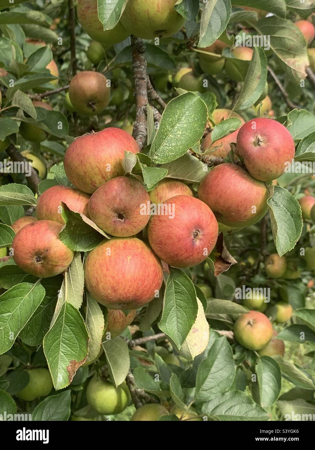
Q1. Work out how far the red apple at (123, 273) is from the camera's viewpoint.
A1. around 54 centimetres

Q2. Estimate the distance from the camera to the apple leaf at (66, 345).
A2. around 56 centimetres

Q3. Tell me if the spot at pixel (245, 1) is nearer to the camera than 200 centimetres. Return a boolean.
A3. true

